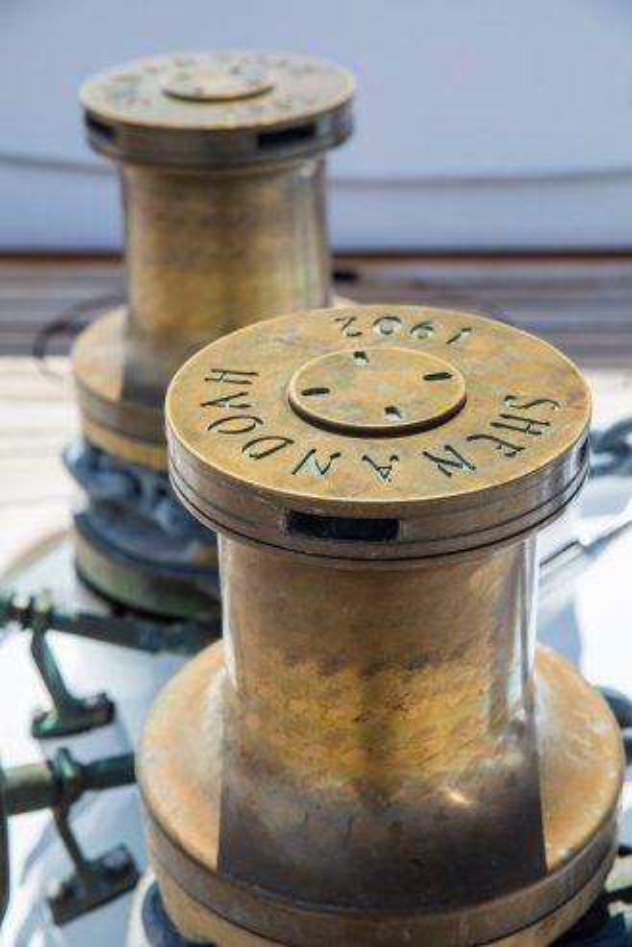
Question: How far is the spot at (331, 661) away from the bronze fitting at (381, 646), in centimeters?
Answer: 4.0 centimeters

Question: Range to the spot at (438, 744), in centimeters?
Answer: 171.1 centimeters

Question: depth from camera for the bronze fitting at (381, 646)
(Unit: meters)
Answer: 1.650 meters

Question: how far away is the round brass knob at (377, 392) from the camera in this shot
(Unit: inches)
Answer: 65.6 inches

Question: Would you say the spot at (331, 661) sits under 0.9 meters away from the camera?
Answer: nope

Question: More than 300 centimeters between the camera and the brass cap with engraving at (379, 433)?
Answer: nope

